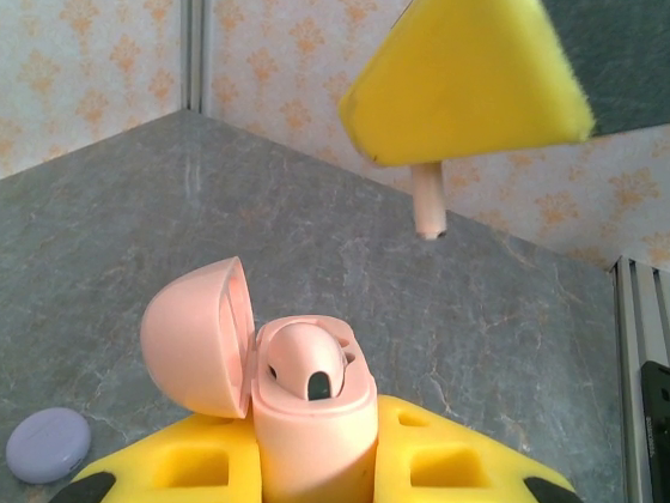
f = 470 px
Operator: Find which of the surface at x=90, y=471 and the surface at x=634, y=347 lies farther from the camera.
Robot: The surface at x=634, y=347.
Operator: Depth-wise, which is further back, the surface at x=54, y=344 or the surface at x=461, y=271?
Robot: The surface at x=461, y=271.
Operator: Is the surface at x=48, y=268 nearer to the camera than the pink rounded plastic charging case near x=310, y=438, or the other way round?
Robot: The pink rounded plastic charging case near x=310, y=438.
